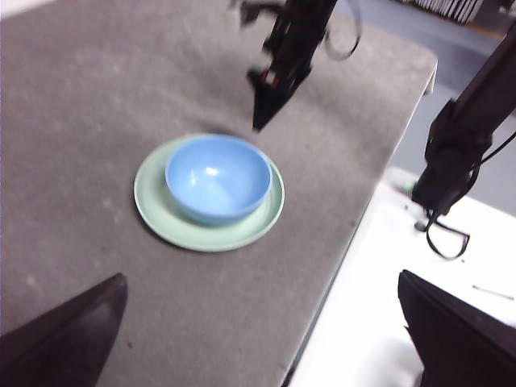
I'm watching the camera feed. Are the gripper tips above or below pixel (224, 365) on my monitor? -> Above
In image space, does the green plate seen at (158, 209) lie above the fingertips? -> Yes
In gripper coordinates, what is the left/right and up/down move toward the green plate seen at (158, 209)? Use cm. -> 13.9 centimetres to the left, 11.5 centimetres down
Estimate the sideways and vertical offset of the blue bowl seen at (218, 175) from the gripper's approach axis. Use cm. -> 6.8 centimetres to the left, 9.0 centimetres down
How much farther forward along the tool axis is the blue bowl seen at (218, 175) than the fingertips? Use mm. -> Approximately 405 millimetres
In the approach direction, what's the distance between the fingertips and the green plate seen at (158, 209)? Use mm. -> Approximately 336 millimetres
